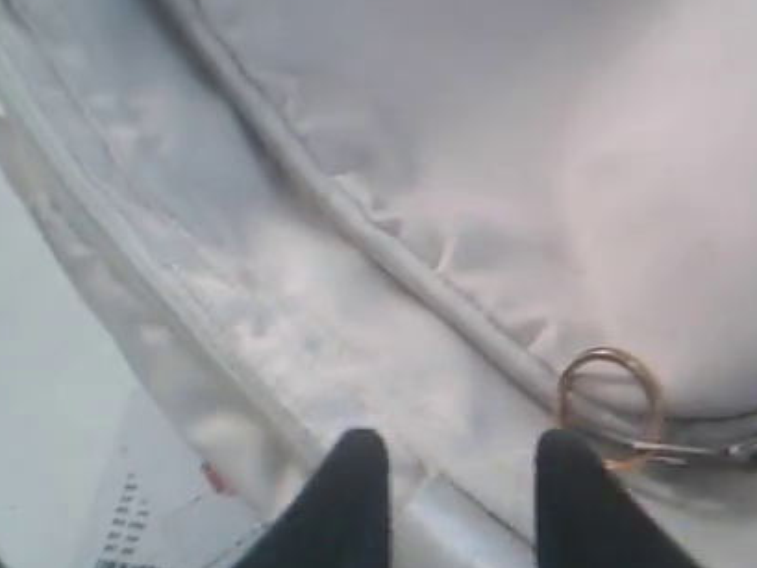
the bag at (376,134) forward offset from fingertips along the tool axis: 0.20 m.
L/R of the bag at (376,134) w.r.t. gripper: Left.
